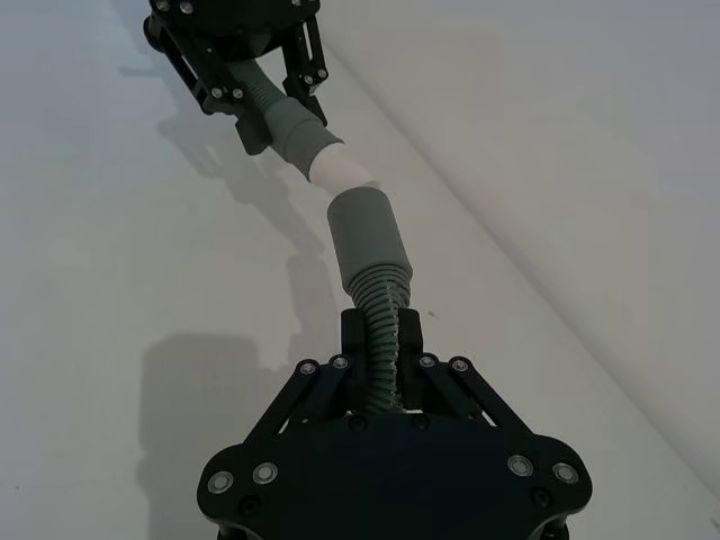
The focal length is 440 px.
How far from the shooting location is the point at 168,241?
0.29 metres

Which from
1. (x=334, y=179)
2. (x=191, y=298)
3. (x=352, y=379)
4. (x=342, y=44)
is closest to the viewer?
(x=352, y=379)

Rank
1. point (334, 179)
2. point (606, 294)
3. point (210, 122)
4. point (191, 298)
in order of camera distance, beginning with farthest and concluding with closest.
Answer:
point (606, 294) > point (210, 122) > point (191, 298) > point (334, 179)

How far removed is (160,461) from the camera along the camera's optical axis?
0.692 feet

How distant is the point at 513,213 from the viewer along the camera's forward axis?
0.56m

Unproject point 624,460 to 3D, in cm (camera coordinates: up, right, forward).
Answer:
(-15.7, 21.6, 35.9)

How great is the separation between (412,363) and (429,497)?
0.05 m

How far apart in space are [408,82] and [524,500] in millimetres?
622

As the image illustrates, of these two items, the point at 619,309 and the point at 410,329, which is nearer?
the point at 410,329

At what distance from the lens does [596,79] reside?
46.6 centimetres

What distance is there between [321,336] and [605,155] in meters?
0.38

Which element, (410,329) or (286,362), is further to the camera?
(286,362)

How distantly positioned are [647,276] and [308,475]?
0.48 m

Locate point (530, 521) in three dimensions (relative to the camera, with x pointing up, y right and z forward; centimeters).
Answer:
(-5.5, 3.6, 9.5)

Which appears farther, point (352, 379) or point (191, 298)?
point (191, 298)

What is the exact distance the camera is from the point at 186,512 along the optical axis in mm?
202

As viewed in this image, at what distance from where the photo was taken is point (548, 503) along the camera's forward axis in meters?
0.10

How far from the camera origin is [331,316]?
1.026 ft

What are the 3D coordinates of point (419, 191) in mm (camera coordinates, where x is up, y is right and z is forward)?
(88, 64, 496)

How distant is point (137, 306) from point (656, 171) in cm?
48.1

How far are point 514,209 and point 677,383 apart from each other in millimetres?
259

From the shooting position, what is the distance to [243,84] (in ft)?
0.69

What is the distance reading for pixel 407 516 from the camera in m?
0.10
